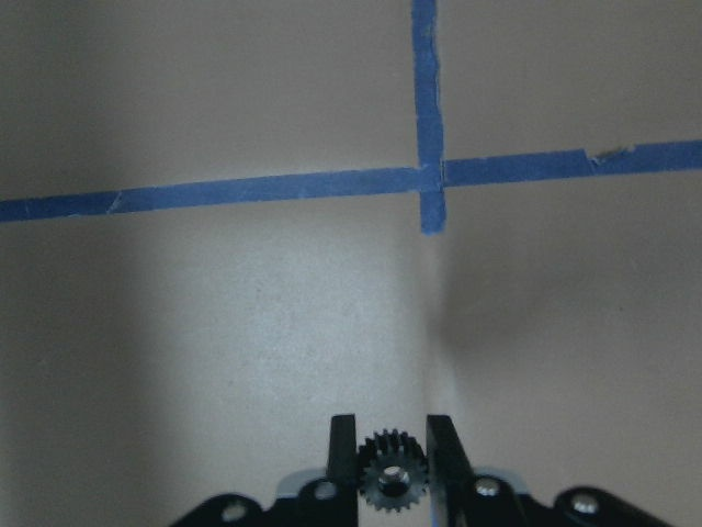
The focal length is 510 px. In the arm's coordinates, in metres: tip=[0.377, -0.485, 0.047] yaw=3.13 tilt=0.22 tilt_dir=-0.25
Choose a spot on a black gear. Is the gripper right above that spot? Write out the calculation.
Black gear: pixel (393, 478)
Where the gripper would land: (390, 447)
Offset right in the picture ≈ 0.002 m
Offset up in the picture ≈ -0.007 m
Picture right, in the arm's axes = (cos(yaw), sin(yaw)) = (cos(3.13), sin(3.13)) = (-1.000, 0.012)
Picture up, in the arm's axes = (-sin(yaw), cos(yaw)) = (-0.012, -1.000)
Move = offset right × picture right + offset up × picture up = 0.002 × (-1.000, 0.012) + (-0.007) × (-0.012, -1.000) = (-0.002, 0.007) m
Goal = tip + move = (0.377, -0.485) + (-0.002, 0.007) = (0.375, -0.478) m
Length of the move = √((-0.002)² + 0.007²) = 0.007 m
Lined up (within 0.02 m)? 0.007 < 0.02, so yes
